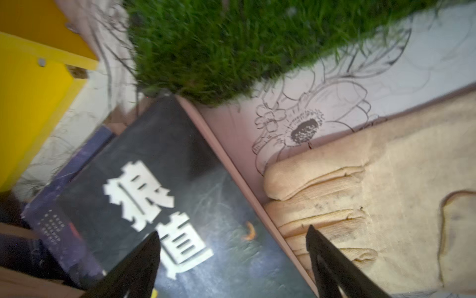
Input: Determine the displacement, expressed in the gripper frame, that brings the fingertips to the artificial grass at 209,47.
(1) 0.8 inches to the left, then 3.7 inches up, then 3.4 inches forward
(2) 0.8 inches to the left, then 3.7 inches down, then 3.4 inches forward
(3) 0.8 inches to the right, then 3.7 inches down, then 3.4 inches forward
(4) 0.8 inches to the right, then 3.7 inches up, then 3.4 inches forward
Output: (1) 0.8 inches to the left, then 3.7 inches up, then 3.4 inches forward
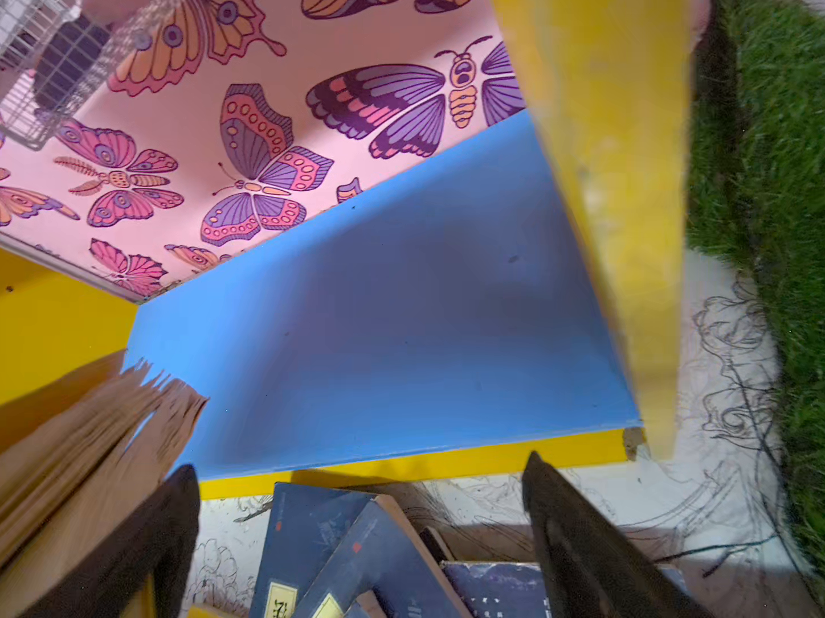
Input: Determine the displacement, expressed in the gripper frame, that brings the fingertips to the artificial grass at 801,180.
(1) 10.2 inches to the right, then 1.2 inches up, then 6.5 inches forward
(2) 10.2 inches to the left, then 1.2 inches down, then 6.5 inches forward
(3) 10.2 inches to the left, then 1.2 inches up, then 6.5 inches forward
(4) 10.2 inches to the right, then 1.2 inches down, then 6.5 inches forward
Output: (1) 10.2 inches to the right, then 1.2 inches up, then 6.5 inches forward
